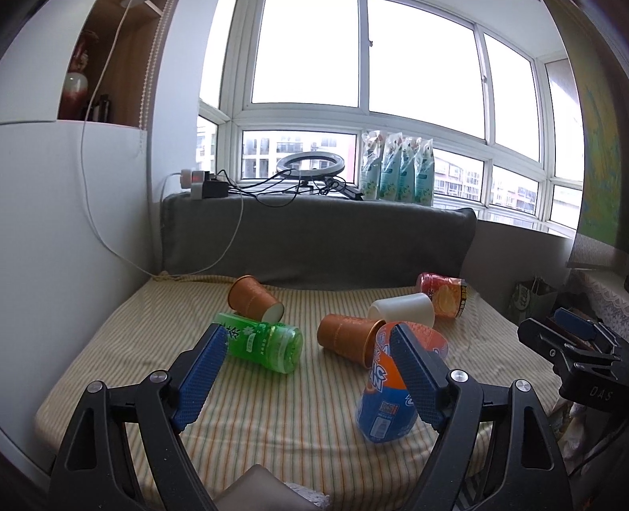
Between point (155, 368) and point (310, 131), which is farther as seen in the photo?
point (310, 131)

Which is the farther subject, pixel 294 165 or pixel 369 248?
pixel 294 165

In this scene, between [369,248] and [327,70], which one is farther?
[327,70]

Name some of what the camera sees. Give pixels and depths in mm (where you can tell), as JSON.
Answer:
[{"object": "white cup", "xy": [406, 311], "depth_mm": 347}, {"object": "grey back cushion", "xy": [313, 239], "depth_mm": 558}, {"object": "power strip", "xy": [202, 182], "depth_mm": 525}, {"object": "red-orange cup", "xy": [444, 294], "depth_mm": 397}, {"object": "ring light", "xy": [310, 162]}, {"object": "striped cushion", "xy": [280, 407], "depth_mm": 239}]

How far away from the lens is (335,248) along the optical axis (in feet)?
1.864

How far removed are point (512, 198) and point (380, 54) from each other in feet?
4.274

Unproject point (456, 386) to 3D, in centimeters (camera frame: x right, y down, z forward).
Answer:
(4.8, 4.4, 6.4)

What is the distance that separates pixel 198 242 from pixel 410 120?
49.39 inches

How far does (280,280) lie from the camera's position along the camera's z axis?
0.569 meters

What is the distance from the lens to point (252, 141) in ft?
3.935

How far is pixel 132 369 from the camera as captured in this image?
246 millimetres

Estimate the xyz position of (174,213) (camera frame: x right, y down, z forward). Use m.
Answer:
(-0.342, -0.104, 0.530)

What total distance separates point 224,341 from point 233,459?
0.543 ft

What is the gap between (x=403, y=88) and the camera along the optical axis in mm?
1113

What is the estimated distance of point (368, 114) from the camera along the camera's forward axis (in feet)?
3.742

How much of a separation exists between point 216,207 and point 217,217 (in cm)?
2.4

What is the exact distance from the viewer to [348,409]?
0.240 meters

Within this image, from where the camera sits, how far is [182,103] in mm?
587
